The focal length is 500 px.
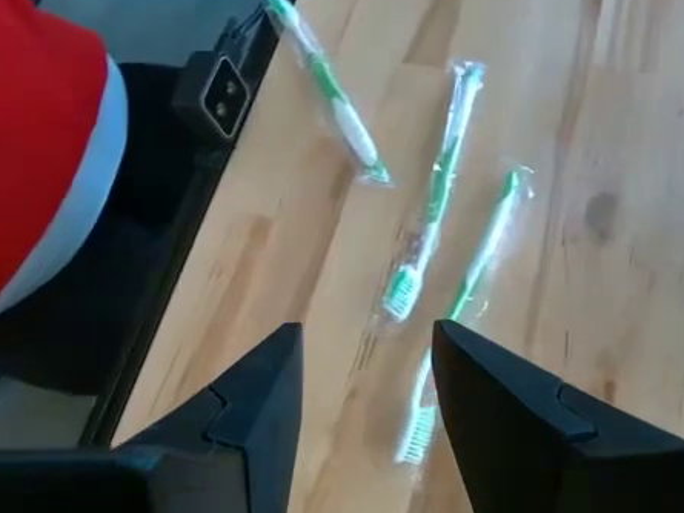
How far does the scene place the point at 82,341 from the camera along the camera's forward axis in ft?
1.911

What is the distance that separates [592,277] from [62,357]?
585mm

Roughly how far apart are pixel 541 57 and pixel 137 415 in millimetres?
356

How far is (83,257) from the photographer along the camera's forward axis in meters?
0.562

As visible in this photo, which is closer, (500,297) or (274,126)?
(500,297)

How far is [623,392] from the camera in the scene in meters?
0.264

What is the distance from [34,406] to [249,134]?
0.847m

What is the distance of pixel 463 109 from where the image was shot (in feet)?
1.105

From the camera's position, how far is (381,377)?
28.8 centimetres

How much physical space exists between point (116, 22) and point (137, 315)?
5.169 ft

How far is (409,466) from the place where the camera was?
0.270m

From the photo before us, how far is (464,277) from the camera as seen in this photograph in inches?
11.77

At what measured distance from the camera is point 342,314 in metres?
0.305

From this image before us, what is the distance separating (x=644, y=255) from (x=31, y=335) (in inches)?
24.93

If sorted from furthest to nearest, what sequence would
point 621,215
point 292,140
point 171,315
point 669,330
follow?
point 292,140
point 171,315
point 621,215
point 669,330

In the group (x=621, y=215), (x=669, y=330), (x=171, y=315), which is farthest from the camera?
(x=171, y=315)

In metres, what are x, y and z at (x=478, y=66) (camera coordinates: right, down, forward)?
(0.095, -0.133, 0.348)

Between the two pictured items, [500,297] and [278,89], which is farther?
[278,89]

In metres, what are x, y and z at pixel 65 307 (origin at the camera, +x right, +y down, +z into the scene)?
(-0.326, 0.061, 0.571)

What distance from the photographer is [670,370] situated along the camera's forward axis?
26.4 cm

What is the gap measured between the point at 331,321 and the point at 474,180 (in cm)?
12.8

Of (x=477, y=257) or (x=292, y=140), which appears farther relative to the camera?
(x=292, y=140)

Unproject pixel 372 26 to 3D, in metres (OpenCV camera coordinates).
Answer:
(0.023, -0.175, 0.377)
